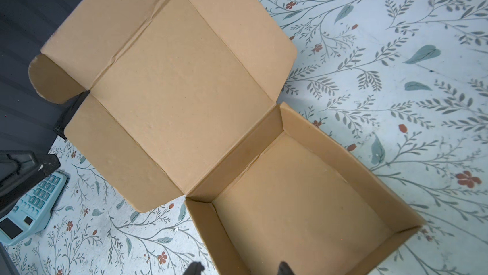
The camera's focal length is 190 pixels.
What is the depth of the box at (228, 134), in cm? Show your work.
Real size: about 20.2 cm
Endpoints: (140, 211), (282, 87)
Apparent size = sqrt((282 - 140)^2 + (211 - 87)^2) = 189 px
Depth = focal length * real size / apparent size = 190 * 20.2 / 189 = 20.3 cm
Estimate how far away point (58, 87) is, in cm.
20.0
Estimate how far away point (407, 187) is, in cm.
18.4
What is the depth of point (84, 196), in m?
0.386
